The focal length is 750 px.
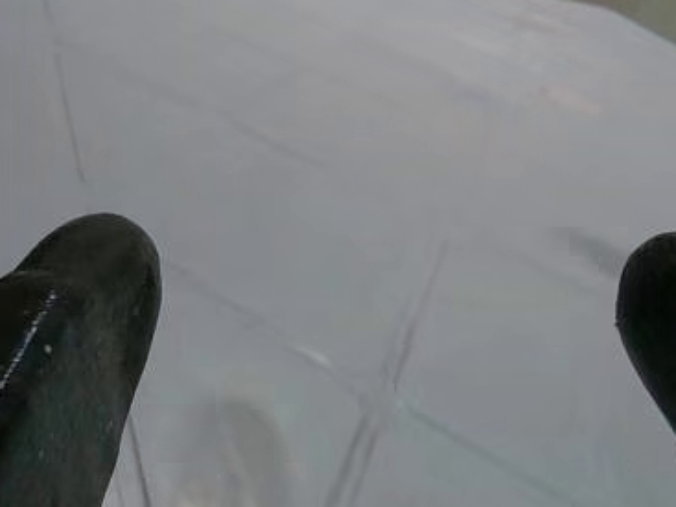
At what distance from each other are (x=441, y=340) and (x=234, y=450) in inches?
3.20

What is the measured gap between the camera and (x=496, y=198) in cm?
33.5

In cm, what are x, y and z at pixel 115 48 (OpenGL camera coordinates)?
(-11.3, 10.4, -37.5)

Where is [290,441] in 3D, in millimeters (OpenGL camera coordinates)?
(-11, -44, -180)

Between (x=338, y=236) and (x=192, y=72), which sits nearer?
(x=338, y=236)

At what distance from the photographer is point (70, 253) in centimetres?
8.6

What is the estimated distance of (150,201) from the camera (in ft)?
0.843

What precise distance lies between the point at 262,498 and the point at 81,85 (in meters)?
0.224

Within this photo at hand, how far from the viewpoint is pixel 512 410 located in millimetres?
211

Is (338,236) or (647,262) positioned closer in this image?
(647,262)

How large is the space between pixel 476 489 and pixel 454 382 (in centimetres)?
3.8

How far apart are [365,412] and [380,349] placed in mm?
28

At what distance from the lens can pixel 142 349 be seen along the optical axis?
0.322ft

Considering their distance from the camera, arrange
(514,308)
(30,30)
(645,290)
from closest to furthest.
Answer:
(645,290) < (514,308) < (30,30)

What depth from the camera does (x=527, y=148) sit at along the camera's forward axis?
0.406 meters

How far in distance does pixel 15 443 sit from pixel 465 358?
0.578 feet

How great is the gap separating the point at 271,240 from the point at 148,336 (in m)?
0.157

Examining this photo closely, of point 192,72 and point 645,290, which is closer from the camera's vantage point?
point 645,290

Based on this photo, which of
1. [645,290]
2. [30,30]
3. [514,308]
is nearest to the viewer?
[645,290]

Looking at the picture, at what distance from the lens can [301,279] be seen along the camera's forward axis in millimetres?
240

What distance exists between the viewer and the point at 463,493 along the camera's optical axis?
0.180 metres

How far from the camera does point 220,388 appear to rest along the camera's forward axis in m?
0.189

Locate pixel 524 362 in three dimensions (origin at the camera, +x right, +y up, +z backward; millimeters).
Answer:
(57, -33, -231)
